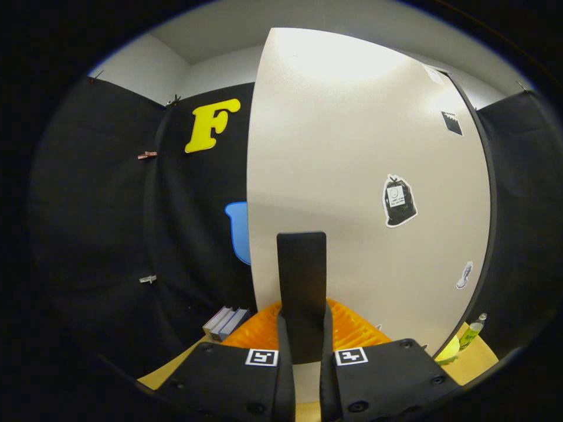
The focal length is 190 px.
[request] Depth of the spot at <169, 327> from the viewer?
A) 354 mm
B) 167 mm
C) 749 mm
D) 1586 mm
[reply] C
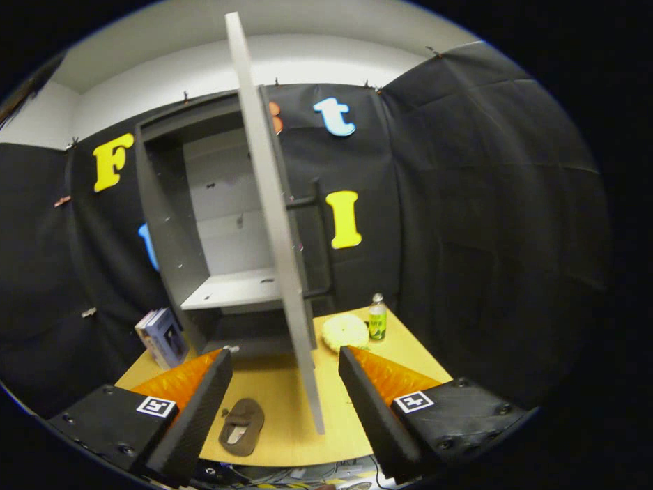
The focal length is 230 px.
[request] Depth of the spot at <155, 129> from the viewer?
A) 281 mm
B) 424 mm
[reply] B
